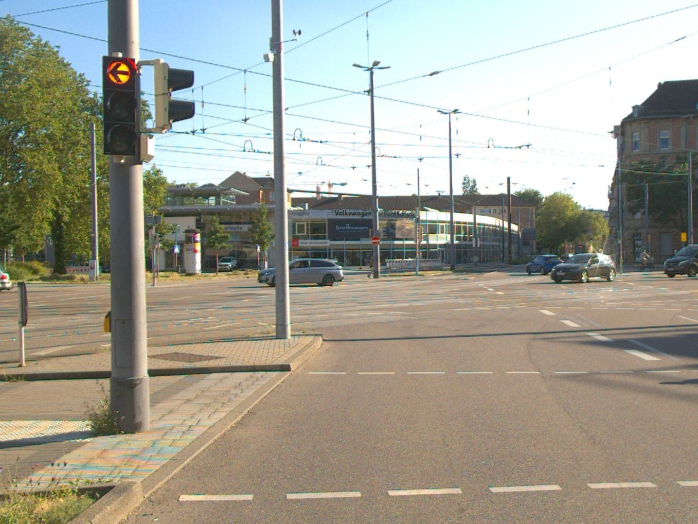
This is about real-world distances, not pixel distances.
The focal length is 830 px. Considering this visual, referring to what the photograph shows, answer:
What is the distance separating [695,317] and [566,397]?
1344cm

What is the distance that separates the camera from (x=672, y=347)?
14599 millimetres

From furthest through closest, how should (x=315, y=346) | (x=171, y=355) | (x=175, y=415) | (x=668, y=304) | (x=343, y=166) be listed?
(x=343, y=166), (x=668, y=304), (x=315, y=346), (x=171, y=355), (x=175, y=415)

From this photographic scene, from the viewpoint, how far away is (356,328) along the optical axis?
18220 mm

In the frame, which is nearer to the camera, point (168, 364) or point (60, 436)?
point (60, 436)

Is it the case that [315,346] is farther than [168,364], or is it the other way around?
[315,346]

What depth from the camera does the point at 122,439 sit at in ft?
23.9

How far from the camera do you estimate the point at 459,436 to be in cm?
727

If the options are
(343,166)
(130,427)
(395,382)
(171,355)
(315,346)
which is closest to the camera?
(130,427)

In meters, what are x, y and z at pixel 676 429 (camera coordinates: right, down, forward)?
(3.05, 1.49, 7.56)

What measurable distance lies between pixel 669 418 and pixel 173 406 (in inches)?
200

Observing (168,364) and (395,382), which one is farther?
(168,364)

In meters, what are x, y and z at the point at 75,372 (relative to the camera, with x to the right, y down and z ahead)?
(-3.59, 1.39, 11.26)

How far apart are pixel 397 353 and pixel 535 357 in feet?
7.50

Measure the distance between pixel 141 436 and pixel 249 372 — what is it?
4.02 metres

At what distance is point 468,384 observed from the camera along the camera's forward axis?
1035cm

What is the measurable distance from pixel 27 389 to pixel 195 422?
3634 millimetres

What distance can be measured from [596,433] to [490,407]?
1.48 metres

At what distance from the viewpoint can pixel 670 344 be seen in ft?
49.3

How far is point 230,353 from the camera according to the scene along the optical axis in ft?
41.6

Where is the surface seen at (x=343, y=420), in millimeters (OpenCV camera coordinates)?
(-48, 1471, 8142)

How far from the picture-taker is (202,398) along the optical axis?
9335 mm

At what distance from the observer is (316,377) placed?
436 inches
